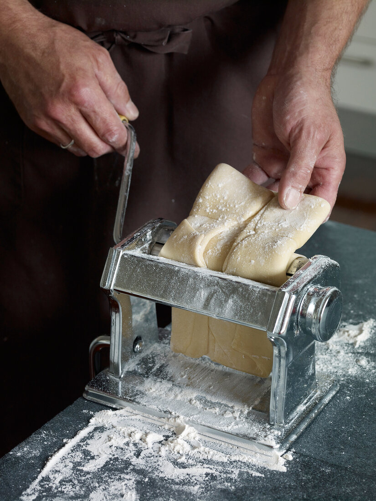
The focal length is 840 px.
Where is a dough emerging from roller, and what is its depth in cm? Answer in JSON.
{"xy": [237, 250], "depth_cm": 66.0}
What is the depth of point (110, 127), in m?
0.823
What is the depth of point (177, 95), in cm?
98.1
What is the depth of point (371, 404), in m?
0.700
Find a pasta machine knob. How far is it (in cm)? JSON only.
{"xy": [321, 312], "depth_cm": 63.2}
